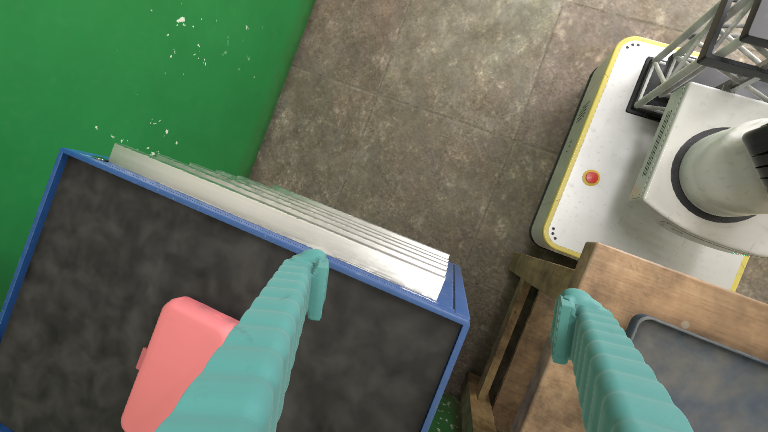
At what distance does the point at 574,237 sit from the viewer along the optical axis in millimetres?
1119

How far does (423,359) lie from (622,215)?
876 millimetres

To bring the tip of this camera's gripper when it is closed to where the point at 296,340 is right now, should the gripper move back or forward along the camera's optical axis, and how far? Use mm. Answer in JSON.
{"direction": "back", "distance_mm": 115}

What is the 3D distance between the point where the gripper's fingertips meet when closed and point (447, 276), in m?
0.602

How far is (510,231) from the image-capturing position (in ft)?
4.660

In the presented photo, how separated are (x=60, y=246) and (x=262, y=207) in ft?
1.100

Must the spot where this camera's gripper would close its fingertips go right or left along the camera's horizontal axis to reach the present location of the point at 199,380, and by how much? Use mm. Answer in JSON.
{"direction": "left", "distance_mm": 87}

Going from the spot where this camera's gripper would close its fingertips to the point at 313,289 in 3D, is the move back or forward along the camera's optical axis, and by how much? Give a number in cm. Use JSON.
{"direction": "back", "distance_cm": 2.9}

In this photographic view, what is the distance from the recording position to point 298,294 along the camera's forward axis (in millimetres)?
199

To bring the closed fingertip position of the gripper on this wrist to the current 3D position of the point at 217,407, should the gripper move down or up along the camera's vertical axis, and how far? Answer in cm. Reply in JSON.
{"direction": "up", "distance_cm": 1.7}

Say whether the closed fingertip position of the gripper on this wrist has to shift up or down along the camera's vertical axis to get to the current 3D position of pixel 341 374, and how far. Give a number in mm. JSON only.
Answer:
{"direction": "down", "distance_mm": 153}

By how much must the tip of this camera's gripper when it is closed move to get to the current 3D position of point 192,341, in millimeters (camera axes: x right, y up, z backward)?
(-297, -107, -232)

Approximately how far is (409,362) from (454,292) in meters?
0.211

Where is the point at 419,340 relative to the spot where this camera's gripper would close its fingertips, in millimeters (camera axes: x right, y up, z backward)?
(8, -101, -220)

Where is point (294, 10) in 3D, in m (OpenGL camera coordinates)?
(-0.340, 0.781, -1.481)

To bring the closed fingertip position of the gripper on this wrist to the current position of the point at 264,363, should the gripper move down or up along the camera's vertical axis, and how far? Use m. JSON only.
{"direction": "up", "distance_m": 0.019}

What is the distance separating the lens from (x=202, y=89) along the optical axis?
1187 millimetres

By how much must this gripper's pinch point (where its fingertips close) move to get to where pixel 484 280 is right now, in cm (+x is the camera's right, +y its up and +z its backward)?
(33.0, -17.4, -113.5)

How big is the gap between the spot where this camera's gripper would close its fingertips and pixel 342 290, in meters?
0.263

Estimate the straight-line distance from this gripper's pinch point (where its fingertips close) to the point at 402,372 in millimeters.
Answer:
265
